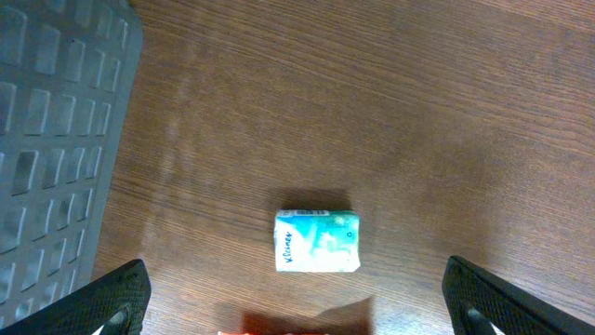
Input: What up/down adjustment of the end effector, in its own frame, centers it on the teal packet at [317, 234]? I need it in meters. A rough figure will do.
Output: Down: 0.10 m
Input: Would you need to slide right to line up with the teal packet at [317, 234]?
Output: Yes
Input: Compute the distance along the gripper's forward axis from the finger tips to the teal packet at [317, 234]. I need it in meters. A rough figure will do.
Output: ~0.14 m
